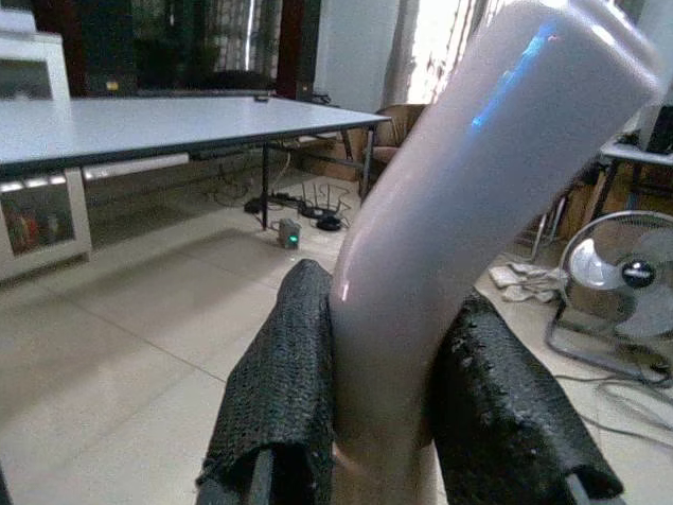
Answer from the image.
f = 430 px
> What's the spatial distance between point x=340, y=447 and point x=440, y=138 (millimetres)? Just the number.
57
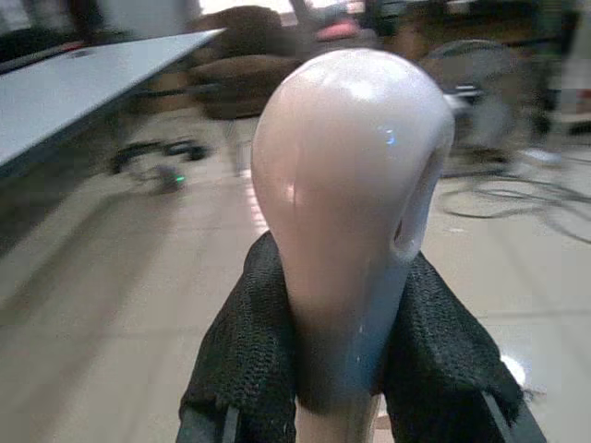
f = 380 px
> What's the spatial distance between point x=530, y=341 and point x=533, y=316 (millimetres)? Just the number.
78
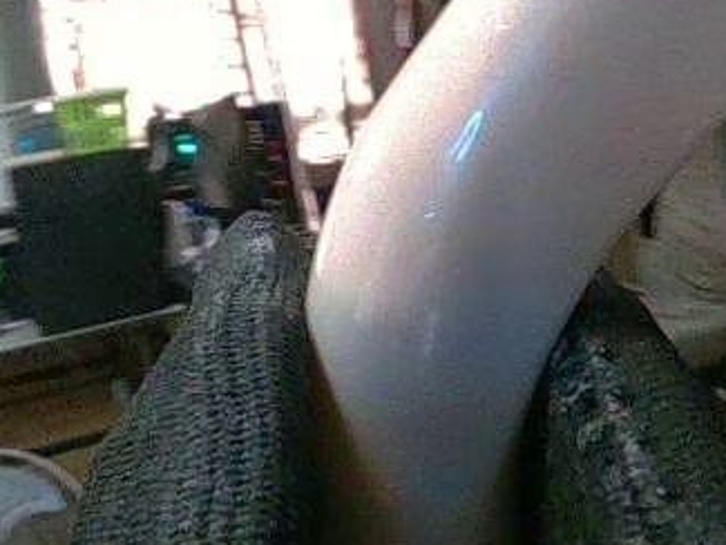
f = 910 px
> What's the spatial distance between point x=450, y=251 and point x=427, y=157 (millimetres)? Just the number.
8
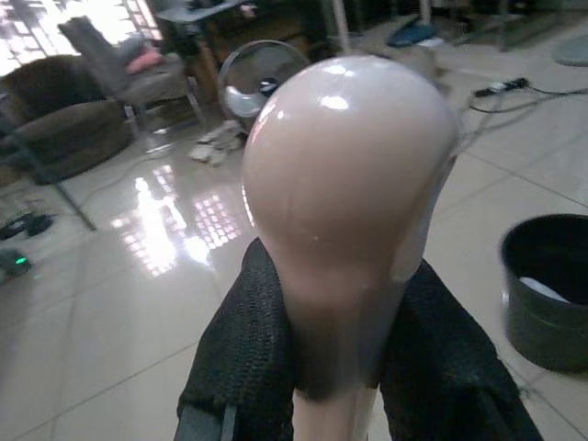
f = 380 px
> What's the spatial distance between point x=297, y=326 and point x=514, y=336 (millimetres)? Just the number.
897
